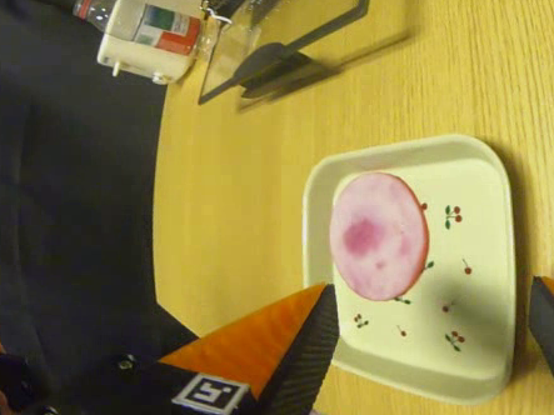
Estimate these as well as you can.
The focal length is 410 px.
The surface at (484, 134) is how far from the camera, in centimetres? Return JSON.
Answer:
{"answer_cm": 16.1}
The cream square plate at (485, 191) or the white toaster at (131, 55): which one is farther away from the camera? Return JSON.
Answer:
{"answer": "white toaster"}
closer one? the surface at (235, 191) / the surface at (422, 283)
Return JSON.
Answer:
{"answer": "surface at (422, 283)"}
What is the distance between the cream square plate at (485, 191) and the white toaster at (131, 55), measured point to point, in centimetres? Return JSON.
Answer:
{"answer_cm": 56.9}
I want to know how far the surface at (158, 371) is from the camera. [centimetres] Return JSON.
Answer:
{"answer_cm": 9.3}
